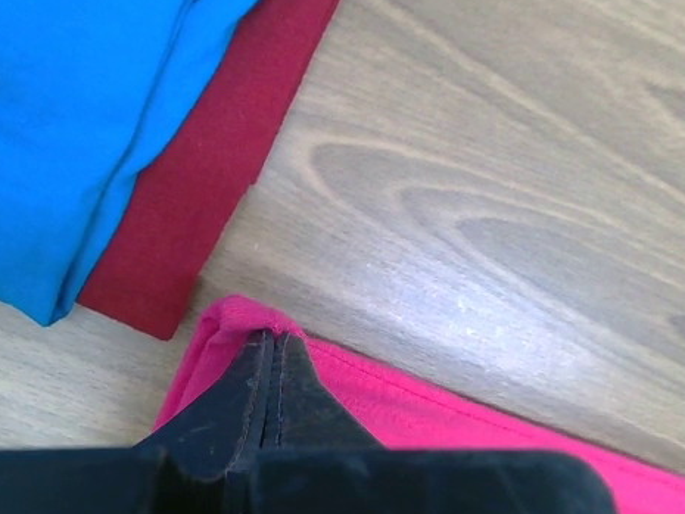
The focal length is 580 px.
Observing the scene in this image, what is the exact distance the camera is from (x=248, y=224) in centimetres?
18.6

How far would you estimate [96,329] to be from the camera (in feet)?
0.575

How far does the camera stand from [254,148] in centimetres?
17.3

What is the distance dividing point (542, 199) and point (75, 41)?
159mm

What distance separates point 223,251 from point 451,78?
0.318 ft

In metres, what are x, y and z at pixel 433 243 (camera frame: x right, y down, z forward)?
(0.031, -0.004, 0.202)

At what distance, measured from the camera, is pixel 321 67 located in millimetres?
190

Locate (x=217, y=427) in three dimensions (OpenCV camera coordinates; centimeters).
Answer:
(-1.9, 2.5, 8.3)

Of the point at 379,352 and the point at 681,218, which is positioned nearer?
the point at 379,352

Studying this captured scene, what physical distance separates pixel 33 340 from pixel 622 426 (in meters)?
0.213

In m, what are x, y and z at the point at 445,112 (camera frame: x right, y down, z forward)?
(0.035, -0.049, 0.201)

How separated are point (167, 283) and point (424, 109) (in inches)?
4.06

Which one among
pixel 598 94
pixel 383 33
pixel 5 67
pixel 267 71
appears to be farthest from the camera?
pixel 598 94

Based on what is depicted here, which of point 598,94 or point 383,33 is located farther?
point 598,94

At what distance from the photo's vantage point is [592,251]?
21.8 cm

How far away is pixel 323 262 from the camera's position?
0.632 feet

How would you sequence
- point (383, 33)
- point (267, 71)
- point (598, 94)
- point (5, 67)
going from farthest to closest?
1. point (598, 94)
2. point (383, 33)
3. point (267, 71)
4. point (5, 67)

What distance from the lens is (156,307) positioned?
0.167 metres

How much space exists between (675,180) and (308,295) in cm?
14.6

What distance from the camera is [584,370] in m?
0.219

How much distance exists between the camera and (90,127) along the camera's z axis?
14.8 cm

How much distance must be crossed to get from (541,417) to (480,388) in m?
0.028

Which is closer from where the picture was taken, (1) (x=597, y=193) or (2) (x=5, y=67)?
(2) (x=5, y=67)
